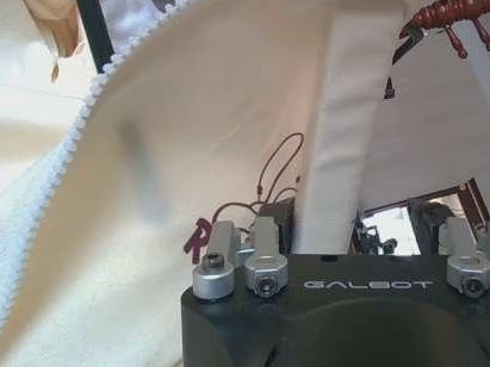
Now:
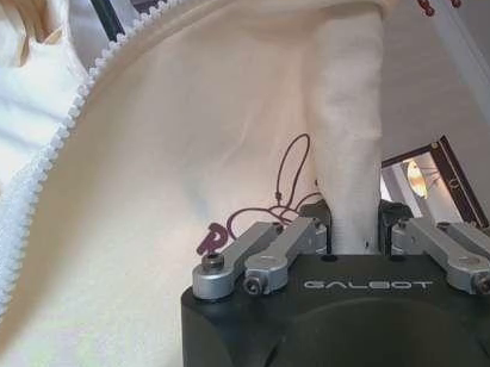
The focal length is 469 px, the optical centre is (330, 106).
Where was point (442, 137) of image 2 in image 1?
[471, 179]
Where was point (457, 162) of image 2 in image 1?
[483, 205]
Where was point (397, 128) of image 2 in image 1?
[425, 166]
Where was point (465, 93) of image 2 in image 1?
out of view
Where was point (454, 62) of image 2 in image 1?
[489, 104]
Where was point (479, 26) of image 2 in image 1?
out of view
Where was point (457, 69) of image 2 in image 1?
out of view
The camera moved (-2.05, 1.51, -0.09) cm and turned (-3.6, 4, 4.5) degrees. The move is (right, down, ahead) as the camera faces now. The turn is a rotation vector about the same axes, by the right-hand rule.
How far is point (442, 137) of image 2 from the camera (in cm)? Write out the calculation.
In image 1: (471, 179)
Lens distortion: small
Without the rotation = (471, 179) rotated by (3.6, -4, -4.5) degrees = (439, 138)
Disparity in x = 439 - 442 = -3 px, too small to triangulate
Estimated depth ≈ 363.6 cm
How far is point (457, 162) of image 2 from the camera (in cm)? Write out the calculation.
In image 1: (483, 205)
Lens distortion: small
Without the rotation = (483, 205) rotated by (3.6, -4, -4.5) degrees = (452, 162)
Disparity in x = 452 - 457 = -5 px, too small to triangulate
Estimated depth ≈ 354.2 cm
